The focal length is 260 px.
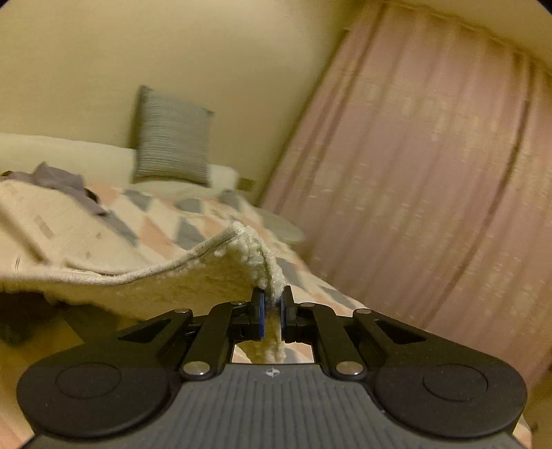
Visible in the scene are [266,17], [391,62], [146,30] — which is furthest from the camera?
[391,62]

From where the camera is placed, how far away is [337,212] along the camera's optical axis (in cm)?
169.4

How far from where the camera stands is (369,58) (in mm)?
1469

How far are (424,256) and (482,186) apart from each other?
591 mm

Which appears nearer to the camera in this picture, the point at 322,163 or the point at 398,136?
the point at 398,136

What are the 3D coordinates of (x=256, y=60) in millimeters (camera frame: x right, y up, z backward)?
(-108, 1011, -1247)

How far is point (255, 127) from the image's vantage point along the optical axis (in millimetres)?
1567

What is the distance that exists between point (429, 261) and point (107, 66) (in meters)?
1.939

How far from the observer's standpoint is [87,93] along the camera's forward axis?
69.3 cm

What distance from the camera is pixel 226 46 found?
3.460 feet

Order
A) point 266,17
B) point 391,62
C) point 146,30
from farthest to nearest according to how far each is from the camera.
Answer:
point 391,62 > point 266,17 > point 146,30

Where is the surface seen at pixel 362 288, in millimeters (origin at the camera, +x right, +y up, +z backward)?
(575, -351, -1621)

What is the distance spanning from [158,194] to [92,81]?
1.877ft

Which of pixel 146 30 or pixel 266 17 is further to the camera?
pixel 266 17

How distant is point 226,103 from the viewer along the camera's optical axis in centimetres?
129.0

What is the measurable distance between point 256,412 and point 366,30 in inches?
88.66

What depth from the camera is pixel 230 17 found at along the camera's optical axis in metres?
0.948

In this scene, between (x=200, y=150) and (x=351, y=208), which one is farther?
(x=351, y=208)

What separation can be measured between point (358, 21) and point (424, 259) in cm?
187.7

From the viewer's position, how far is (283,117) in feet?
5.602

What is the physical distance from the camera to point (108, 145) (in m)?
0.824

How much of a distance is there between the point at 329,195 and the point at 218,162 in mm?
763

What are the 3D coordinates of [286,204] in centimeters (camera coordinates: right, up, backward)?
(8.1, 22.5, -189.6)
